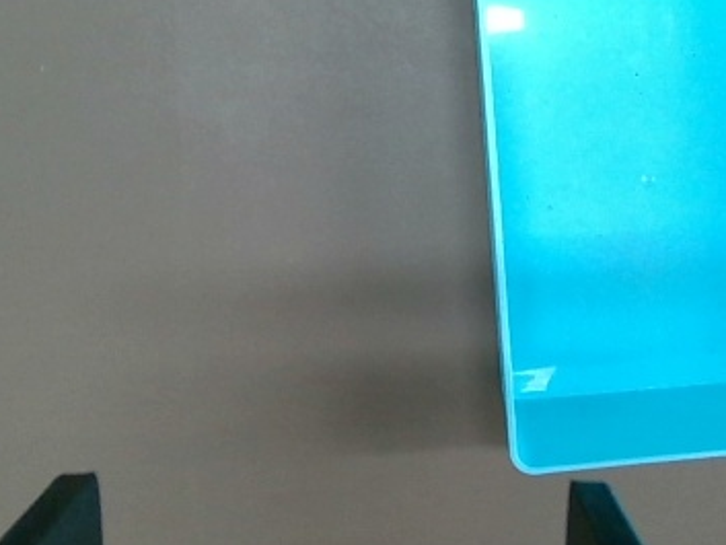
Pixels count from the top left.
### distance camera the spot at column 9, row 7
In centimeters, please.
53.5cm

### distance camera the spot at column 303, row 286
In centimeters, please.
56.3cm

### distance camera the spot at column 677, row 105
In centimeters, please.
53.2cm

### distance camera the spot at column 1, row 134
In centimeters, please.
55.1cm

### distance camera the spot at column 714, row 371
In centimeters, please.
56.5cm

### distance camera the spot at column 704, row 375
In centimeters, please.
56.6cm

